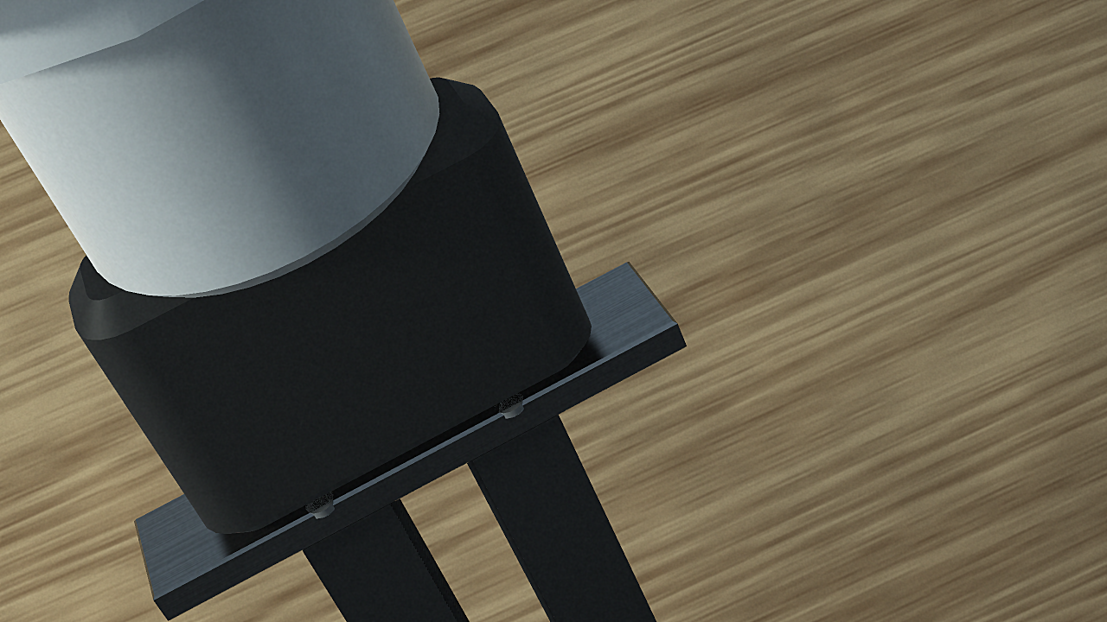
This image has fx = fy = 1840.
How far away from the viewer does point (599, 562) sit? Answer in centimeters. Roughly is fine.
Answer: It's 32 cm away.
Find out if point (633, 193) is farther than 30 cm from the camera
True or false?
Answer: True
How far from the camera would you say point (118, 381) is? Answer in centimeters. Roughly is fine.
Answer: The camera is 27 cm from point (118, 381).
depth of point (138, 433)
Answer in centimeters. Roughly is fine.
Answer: About 65 cm from the camera.
